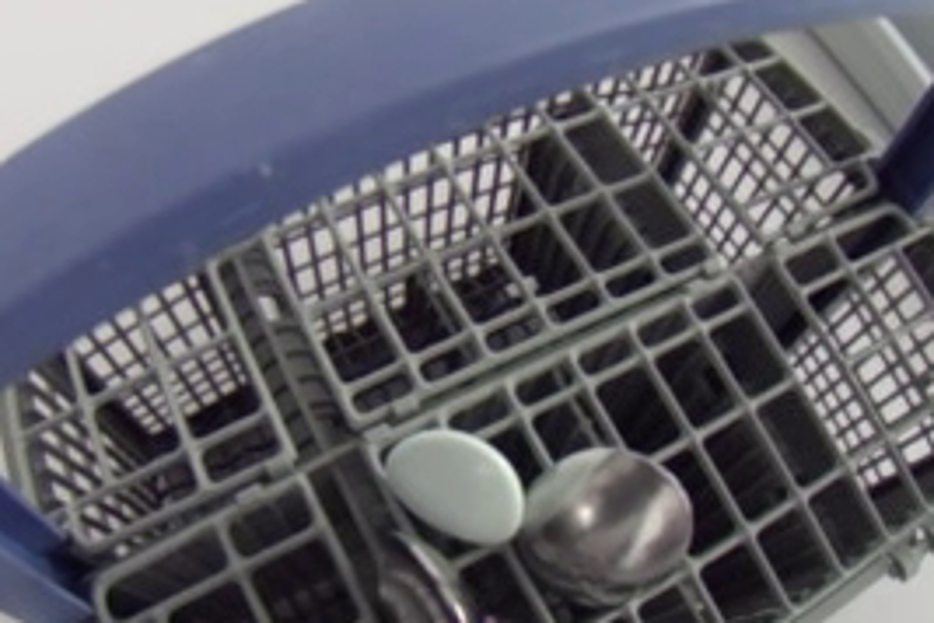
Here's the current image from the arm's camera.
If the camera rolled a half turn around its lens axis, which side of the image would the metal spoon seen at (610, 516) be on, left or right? Left
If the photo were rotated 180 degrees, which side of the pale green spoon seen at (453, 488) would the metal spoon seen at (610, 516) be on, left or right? Left
